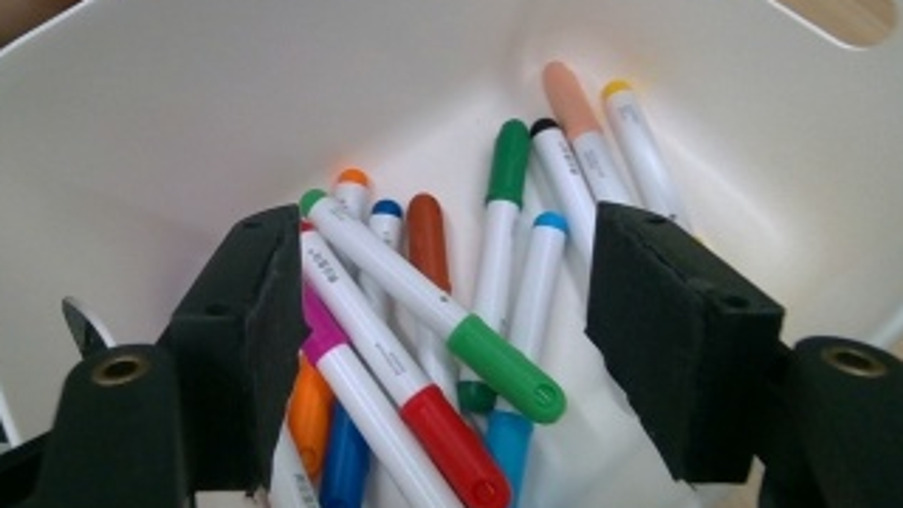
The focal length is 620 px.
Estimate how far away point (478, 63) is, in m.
0.292
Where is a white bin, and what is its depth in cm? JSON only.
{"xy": [334, 40], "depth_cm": 23.4}
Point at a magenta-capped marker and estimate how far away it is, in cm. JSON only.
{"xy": [325, 340], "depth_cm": 24.6}
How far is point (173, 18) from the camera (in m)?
0.188
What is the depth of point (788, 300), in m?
0.247
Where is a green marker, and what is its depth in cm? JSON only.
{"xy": [503, 368], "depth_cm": 23.3}
